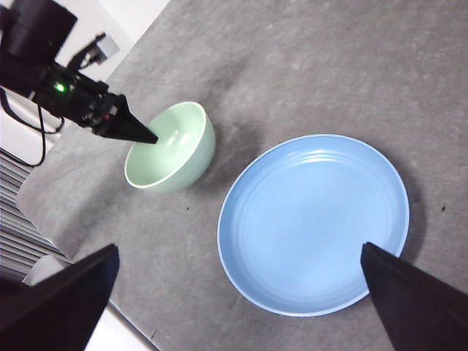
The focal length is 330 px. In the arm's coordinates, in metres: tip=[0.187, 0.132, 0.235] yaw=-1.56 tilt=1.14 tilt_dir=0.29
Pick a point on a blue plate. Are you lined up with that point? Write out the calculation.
Blue plate: pixel (320, 195)
Spot straight below the gripper: below the image
Error right in the image ≈ -0.012 m
Error up in the image ≈ 0.155 m
Image right, in the arm's axes = (cos(yaw), sin(yaw)) = (cos(-1.56), sin(-1.56)) = (0.011, -1.000)
Image up, in the arm's axes = (-sin(yaw), cos(yaw)) = (1.000, 0.011)
Move = error right · image right + error up · image up = -0.012 · (0.011, -1.000) + 0.155 · (1.000, 0.011) = (0.155, 0.014) m
New position = tip + move = (0.187, 0.132) + (0.155, 0.014) = (0.342, 0.146) m
Length of the move = √(0.155² + 0.014²) = 0.156 m
Lined up (within 0.02 m)? 0.156 ≥ 0.02, so no
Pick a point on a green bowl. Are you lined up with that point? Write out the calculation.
Green bowl: pixel (166, 166)
Spot straight below the gripper: below the image
Error right in the image ≈ -0.229 m
Error up in the image ≈ 0.271 m
Image right, in the arm's axes = (cos(yaw), sin(yaw)) = (cos(-1.56), sin(-1.56)) = (0.011, -1.000)
Image up, in the arm's axes = (-sin(yaw), cos(yaw)) = (1.000, 0.011)
Move = error right · image right + error up · image up = -0.229 · (0.011, -1.000) + 0.271 · (1.000, 0.011) = (0.268, 0.232) m
New position = tip + move = (0.187, 0.132) + (0.268, 0.232) = (0.455, 0.364) m
Length of the move = √(0.268² + 0.232²) = 0.354 m
Lined up (within 0.02 m)? 0.354 ≥ 0.02, so no
